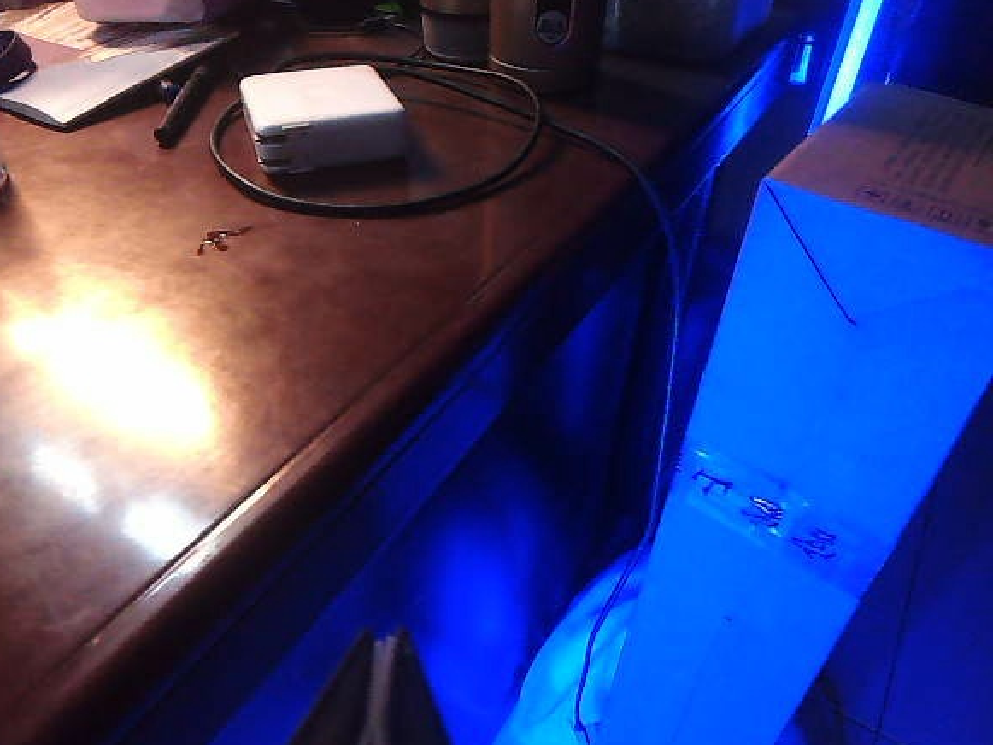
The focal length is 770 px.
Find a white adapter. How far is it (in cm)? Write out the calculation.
Position in the image: (334, 115)
Edge pixels: (249, 128), (403, 106)
Size in pixels = sqrt((403 - 249)**2 + (128 - 106)**2) = 156 px
Physical size ~ 8.0 cm
Distance from the camera = focal length * physical size / size in pixels = 770 * 8.0 / 156 = 39.5 cm
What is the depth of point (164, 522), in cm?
23.0
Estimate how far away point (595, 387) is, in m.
0.74
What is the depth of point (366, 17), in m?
0.60
